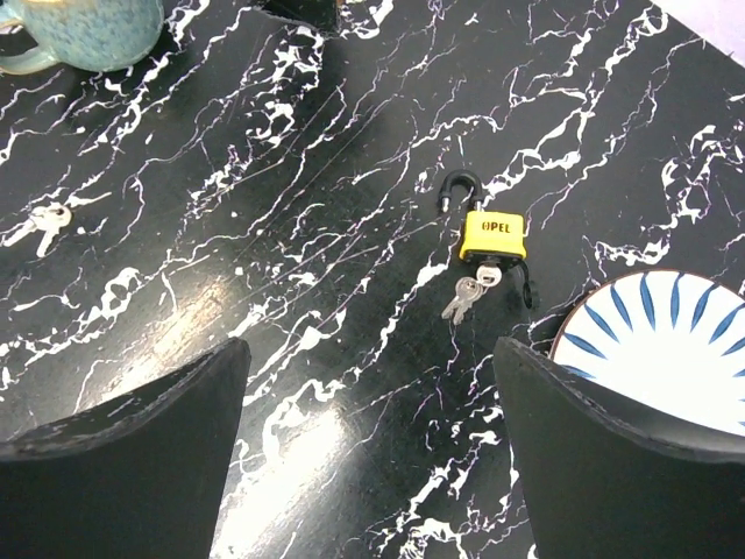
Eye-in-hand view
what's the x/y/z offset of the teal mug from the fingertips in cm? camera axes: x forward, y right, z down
(19.6, -21.2, -21.0)
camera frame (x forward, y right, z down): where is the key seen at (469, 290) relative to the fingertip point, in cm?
(22.4, 7.7, -1.4)
